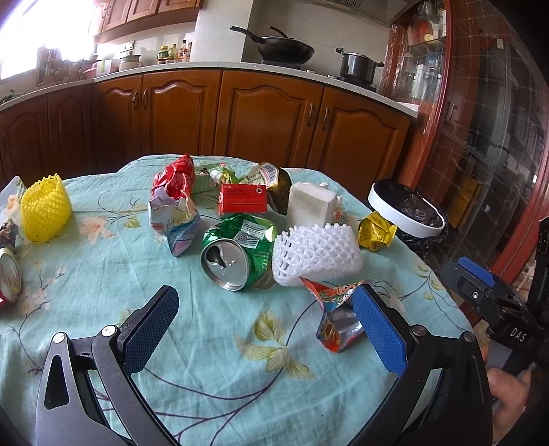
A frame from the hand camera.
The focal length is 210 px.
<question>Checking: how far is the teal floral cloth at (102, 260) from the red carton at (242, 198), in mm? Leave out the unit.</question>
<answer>179</answer>
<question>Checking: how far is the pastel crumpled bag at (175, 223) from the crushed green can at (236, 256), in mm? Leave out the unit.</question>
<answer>81</answer>
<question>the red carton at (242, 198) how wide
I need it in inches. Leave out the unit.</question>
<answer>1.2</answer>
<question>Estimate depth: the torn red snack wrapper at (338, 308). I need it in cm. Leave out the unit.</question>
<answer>16.5</answer>
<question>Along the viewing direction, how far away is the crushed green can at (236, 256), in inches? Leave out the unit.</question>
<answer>7.2</answer>
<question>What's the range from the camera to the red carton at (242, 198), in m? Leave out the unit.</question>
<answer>0.221</answer>
